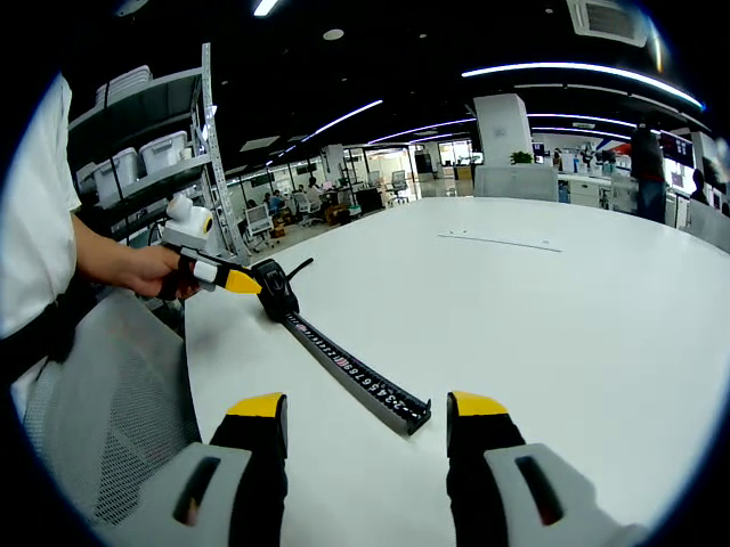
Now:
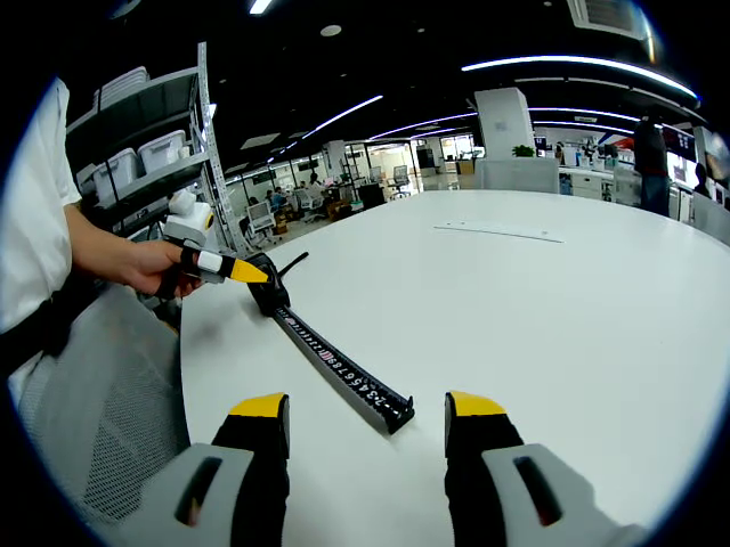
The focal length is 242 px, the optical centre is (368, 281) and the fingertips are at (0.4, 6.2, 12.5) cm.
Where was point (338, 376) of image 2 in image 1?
[355, 382]
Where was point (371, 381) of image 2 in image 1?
[388, 386]
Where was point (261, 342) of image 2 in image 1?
[272, 348]
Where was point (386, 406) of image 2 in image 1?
[404, 409]
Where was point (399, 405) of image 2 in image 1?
[417, 408]
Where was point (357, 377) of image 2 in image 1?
[374, 383]
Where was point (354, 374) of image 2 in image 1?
[371, 379]
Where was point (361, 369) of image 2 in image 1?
[377, 375]
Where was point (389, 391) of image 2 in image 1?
[407, 395]
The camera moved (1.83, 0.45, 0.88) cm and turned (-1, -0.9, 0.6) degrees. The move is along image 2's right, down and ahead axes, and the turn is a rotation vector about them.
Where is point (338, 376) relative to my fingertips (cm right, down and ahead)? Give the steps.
Same point in image 1: (355, 382)
Lens distortion: too large to triangulate
Depth by eye ≈ 19.0 cm
Right of the camera ≈ -2.6 cm
Down from the camera ≈ 8.0 cm
Offset = (right, down, depth) - fingertips = (-2.6, 8.0, 19.0) - (0.4, 6.2, 12.5) = (-3.0, 1.8, 6.5) cm
Between the fingers? no
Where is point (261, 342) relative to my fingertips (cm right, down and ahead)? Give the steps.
Same point in image 1: (272, 348)
Lens distortion: too large to triangulate
Depth by eye ≈ 27.8 cm
Right of the camera ≈ -13.6 cm
Down from the camera ≈ 7.7 cm
Offset = (right, down, depth) - fingertips = (-13.6, 7.7, 27.8) - (0.4, 6.2, 12.5) = (-14.0, 1.5, 15.3) cm
Between the fingers? no
